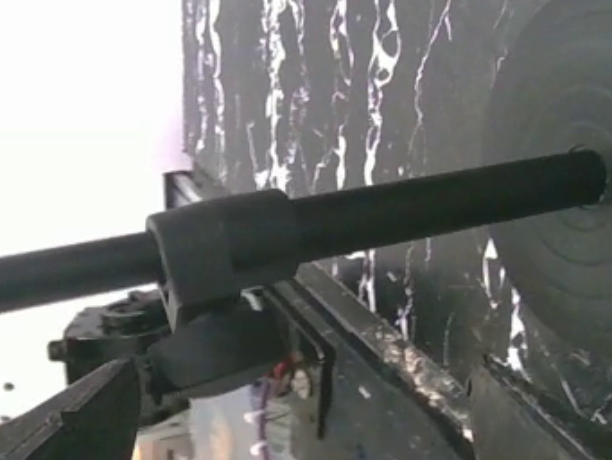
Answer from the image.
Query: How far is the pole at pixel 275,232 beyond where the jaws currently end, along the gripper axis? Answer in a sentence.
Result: The along-axis distance from the fingertips to the pole at pixel 275,232 works out to 3.2 centimetres.
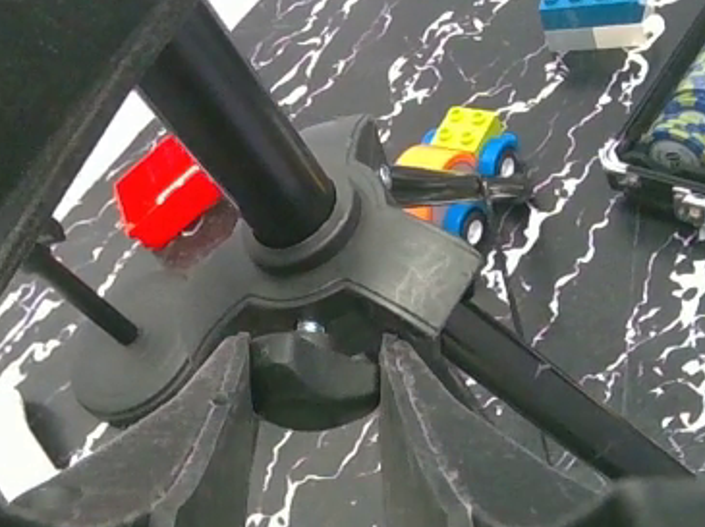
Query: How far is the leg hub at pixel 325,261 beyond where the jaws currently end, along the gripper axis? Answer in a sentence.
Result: The along-axis distance from the fingertips to the leg hub at pixel 325,261 works out to 1.4 centimetres.
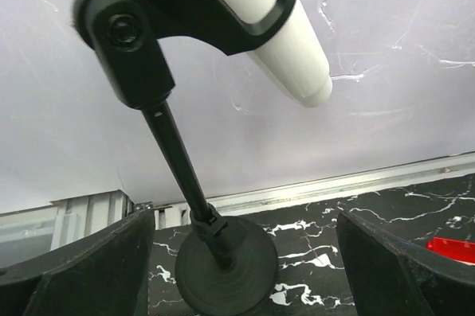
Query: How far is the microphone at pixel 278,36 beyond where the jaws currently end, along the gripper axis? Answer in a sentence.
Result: The along-axis distance from the fingertips to the microphone at pixel 278,36 works out to 4.6 centimetres.
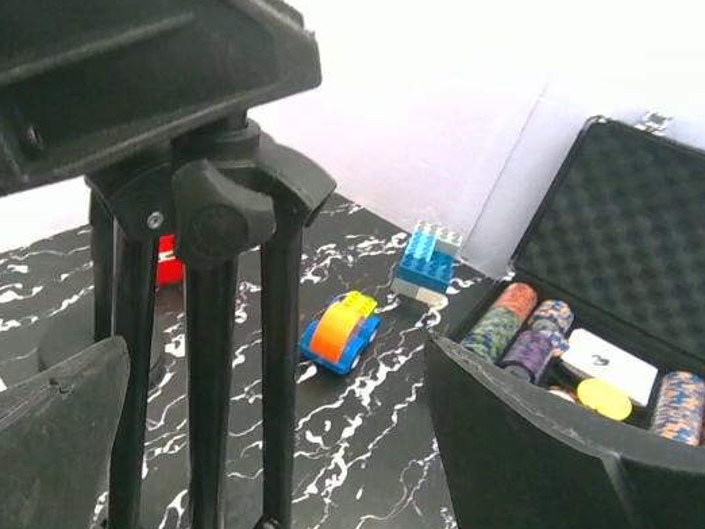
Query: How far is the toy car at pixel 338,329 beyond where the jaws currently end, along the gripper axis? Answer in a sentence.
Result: The along-axis distance from the fingertips to the toy car at pixel 338,329 works out to 21.7 centimetres.
